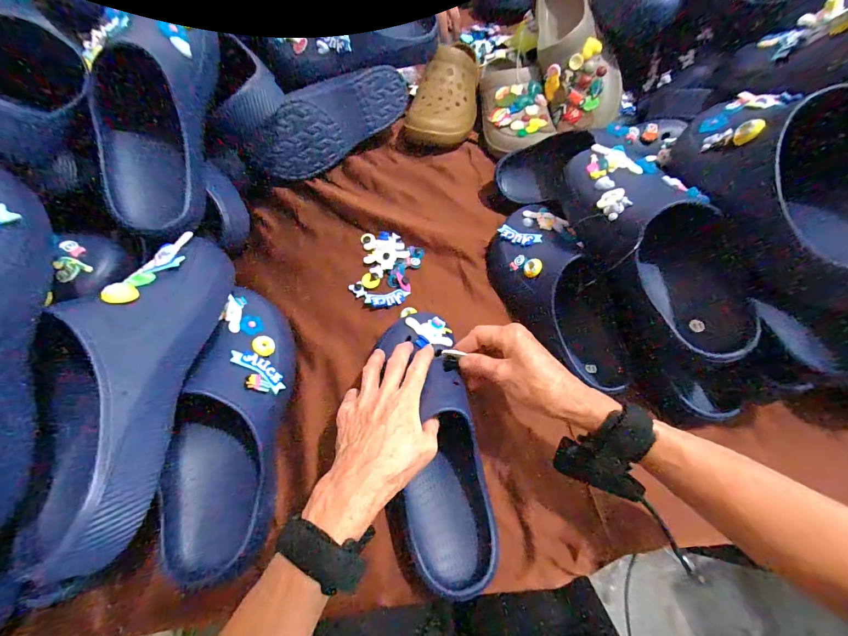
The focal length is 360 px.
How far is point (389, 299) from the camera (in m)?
0.487
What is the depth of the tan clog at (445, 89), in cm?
63.6
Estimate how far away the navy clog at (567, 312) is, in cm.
44.7
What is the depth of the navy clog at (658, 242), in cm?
38.5
